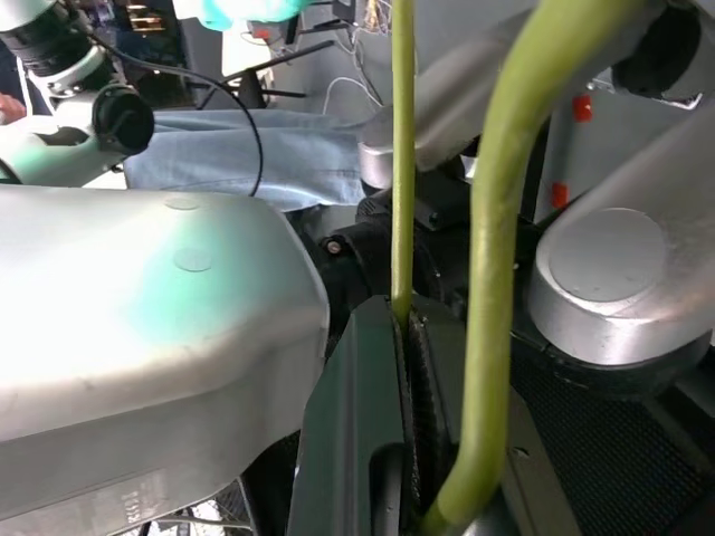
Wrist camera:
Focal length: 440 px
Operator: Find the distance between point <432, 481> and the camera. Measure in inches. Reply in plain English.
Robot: Looks like 2.5 inches.
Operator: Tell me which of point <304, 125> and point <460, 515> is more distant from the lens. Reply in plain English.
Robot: Point <304, 125> is further away.
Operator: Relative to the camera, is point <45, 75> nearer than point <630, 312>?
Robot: No.
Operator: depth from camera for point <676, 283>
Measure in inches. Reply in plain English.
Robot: 7.8 inches.
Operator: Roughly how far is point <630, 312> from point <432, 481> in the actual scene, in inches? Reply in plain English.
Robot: Around 7.2 inches, point to point.
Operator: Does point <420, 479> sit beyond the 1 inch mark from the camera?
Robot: Yes.
